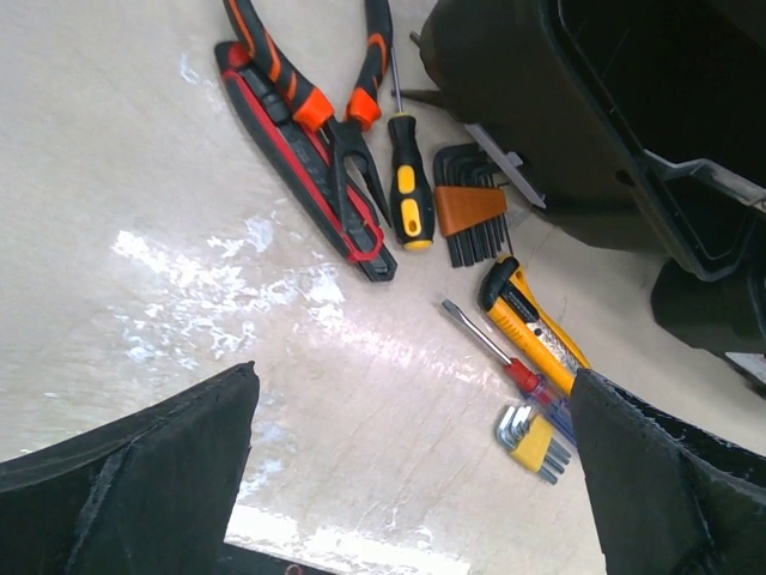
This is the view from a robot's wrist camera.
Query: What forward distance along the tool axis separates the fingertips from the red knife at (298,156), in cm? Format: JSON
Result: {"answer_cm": 17.4}
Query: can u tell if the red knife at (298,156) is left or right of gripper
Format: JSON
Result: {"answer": "left"}
